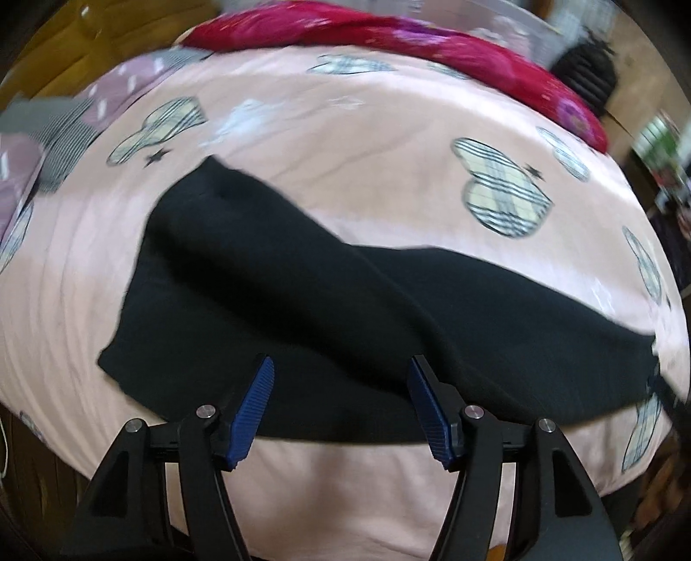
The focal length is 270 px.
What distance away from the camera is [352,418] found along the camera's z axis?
0.533 feet

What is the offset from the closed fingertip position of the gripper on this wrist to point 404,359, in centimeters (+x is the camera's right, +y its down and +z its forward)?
(4.2, 1.0, 3.3)

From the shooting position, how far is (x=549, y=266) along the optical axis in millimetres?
253

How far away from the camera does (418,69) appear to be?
0.496 meters

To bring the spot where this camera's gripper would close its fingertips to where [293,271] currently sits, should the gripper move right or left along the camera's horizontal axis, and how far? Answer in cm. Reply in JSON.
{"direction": "left", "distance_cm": 2.9}

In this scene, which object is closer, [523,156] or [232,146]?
[232,146]

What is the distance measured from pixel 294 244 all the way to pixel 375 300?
0.063 m

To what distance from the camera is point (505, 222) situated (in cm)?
27.7

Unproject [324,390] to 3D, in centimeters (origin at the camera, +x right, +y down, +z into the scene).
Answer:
(-1.0, 6.6, 16.8)

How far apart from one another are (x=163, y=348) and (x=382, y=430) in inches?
6.63

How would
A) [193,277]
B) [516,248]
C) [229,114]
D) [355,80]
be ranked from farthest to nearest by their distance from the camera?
[355,80]
[229,114]
[516,248]
[193,277]

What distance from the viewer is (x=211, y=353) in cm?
16.9

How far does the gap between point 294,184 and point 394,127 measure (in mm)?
197

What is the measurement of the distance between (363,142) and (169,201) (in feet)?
0.816

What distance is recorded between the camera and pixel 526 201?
1.006 ft

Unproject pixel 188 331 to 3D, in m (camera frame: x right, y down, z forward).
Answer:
(-0.111, 0.030, 0.172)

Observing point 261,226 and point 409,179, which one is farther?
point 409,179

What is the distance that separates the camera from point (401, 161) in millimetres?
302

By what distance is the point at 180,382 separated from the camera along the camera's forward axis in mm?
157

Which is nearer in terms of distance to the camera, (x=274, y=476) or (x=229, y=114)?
(x=274, y=476)

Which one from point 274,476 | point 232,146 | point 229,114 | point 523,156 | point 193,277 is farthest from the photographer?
point 523,156

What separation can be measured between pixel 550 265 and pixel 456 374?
0.728 feet

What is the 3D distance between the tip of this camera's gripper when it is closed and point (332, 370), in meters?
0.046

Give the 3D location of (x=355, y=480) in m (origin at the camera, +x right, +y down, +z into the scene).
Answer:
(0.011, 0.131, 0.149)

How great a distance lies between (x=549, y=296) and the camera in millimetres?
207

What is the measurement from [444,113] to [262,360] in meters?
0.505

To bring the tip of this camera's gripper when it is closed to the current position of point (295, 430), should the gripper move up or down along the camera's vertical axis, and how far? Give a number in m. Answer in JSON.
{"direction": "down", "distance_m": 0.058}
